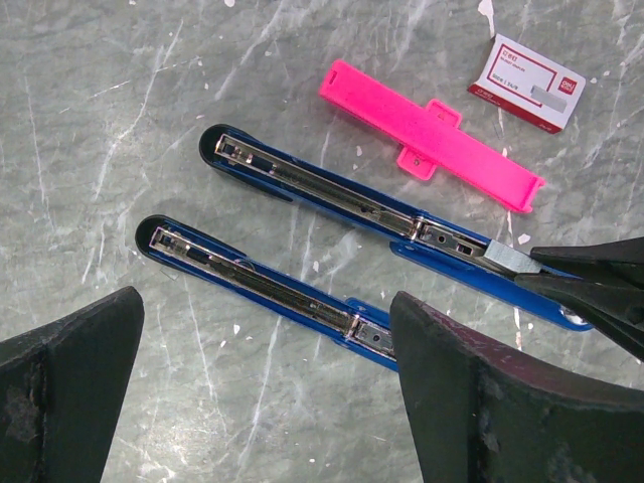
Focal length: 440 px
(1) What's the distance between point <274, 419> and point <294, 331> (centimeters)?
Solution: ~6.0 cm
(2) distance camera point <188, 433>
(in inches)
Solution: 11.0 in from the camera.
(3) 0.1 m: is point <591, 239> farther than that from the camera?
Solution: Yes.
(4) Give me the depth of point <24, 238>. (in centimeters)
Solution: I'd say 26.7 cm.
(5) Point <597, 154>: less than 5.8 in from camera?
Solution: No.
